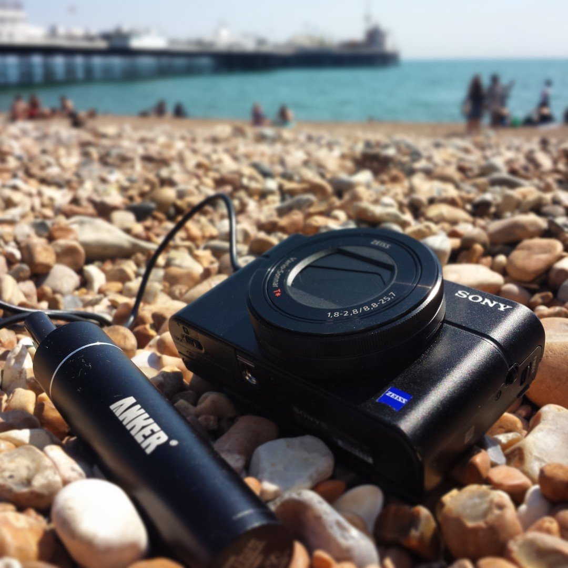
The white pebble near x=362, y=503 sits 8.5 in from the camera.
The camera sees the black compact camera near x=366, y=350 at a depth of 8.7 in.
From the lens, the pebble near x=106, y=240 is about 15.1 in away.
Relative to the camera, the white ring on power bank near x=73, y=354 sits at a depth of 9.2 in.
